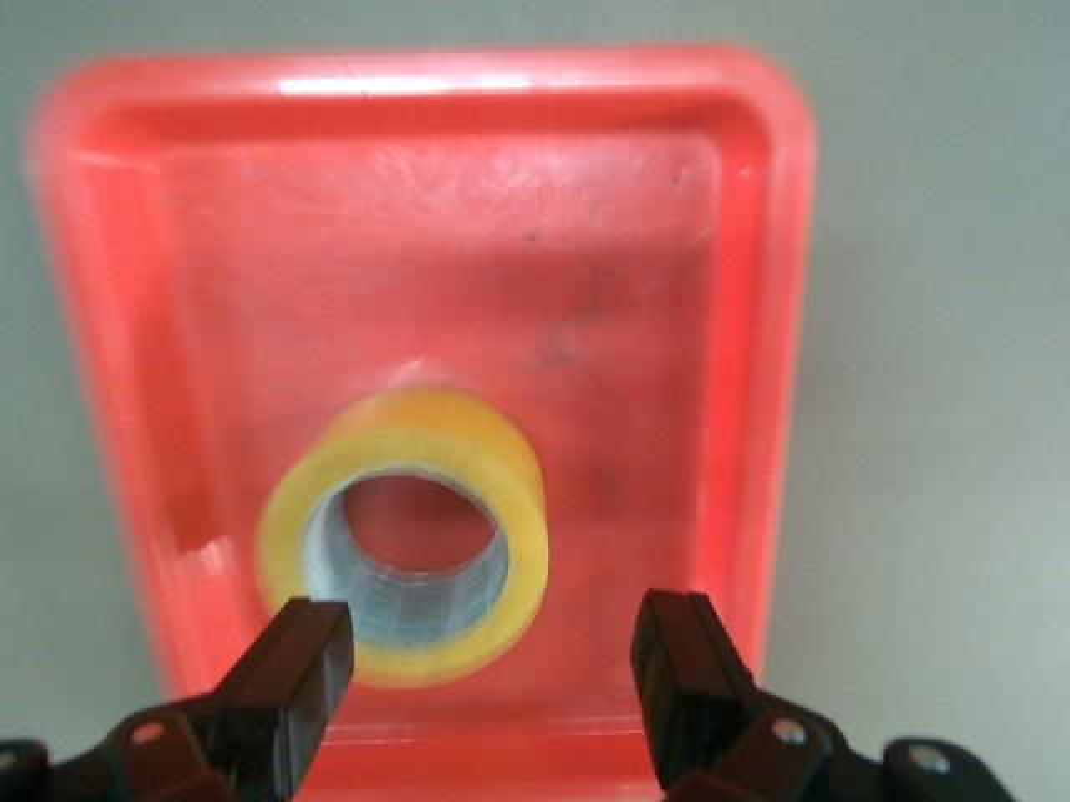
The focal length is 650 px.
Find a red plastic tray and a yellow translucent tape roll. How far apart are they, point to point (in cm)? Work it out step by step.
Red plastic tray: at (559, 234), depth ≈ 25.6 cm
Yellow translucent tape roll: at (428, 627), depth ≈ 27.1 cm
Difference across the image ≈ 17.0 cm
Depth difference = 27.1 − 25.6 = 1.5 cm
Straight-line distance = √(difference across the image² + depth difference²) = √(17.0² + 1.5²) = 17.1 cm
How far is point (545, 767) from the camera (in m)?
0.323
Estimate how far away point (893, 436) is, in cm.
29.0
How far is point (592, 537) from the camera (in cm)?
30.0
